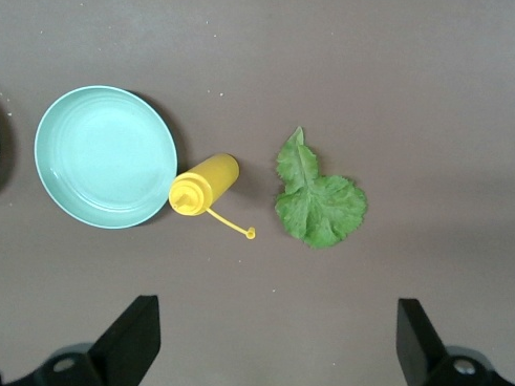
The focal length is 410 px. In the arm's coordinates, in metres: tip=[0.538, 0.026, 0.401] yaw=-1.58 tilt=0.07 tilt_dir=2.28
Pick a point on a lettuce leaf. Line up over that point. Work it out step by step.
Lettuce leaf: pixel (317, 199)
Where the gripper would land: (313, 157)
Error right in the image ≈ 0.005 m
Error up in the image ≈ -0.059 m
Image right, in the arm's axes = (cos(yaw), sin(yaw)) = (cos(-1.58), sin(-1.58)) = (-0.009, -1.000)
Image up, in the arm's axes = (-sin(yaw), cos(yaw)) = (1.000, -0.009)
Move = error right × image right + error up × image up = 0.005 × (-0.009, -1.000) + (-0.059) × (1.000, -0.009) = (-0.059, -0.004) m
New position = tip + move = (0.538, 0.026) + (-0.059, -0.004) = (0.479, 0.022) m
Length of the move = √((-0.059)² + (-0.004)²) = 0.059 m
Lined up already (within 0.02 m)? 0.059 ≥ 0.02, so no
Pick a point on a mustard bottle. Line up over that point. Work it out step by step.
Mustard bottle: pixel (205, 187)
Where the gripper would land: (313, 157)
Error right in the image ≈ -0.110 m
Error up in the image ≈ -0.011 m
Image right, in the arm's axes = (cos(yaw), sin(yaw)) = (cos(-1.58), sin(-1.58)) = (-0.009, -1.000)
Image up, in the arm's axes = (-sin(yaw), cos(yaw)) = (1.000, -0.009)
Move = error right × image right + error up × image up = -0.110 × (-0.009, -1.000) + (-0.011) × (1.000, -0.009) = (-0.010, 0.110) m
New position = tip + move = (0.538, 0.026) + (-0.010, 0.110) = (0.528, 0.136) m
Length of the move = √((-0.010)² + 0.110²) = 0.110 m
Lined up already (within 0.02 m)? 0.110 ≥ 0.02, so no
